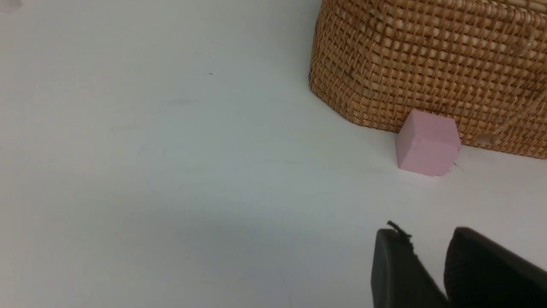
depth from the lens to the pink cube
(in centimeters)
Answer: I'd say 28.8 centimeters.
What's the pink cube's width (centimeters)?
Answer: I'd say 5.1 centimeters.
